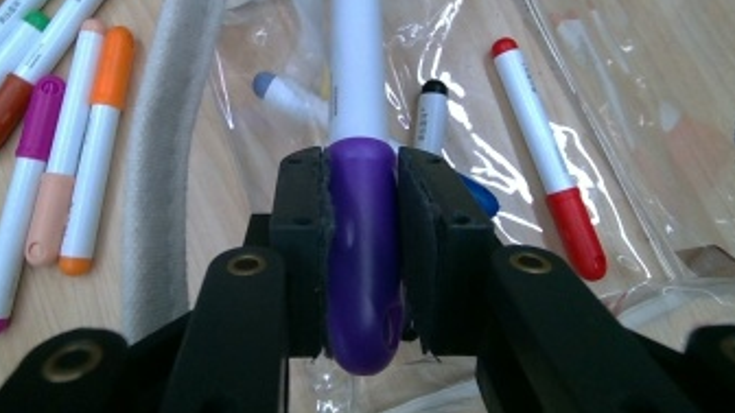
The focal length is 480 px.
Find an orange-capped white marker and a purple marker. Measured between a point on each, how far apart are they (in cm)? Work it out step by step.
Orange-capped white marker: at (114, 71), depth ≈ 25.5 cm
Purple marker: at (3, 267), depth ≈ 23.5 cm
Offset in the image plane ≈ 11.2 cm
Depth offset = 25.5 - 23.5 = 2.0 cm
Total distance = sqrt(offset in the image plane^2 + depth offset^2) = sqrt(11.2^2 + 2.0^2) = 11.4 cm
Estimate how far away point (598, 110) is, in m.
0.269
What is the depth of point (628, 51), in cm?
27.7
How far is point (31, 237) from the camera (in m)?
0.236
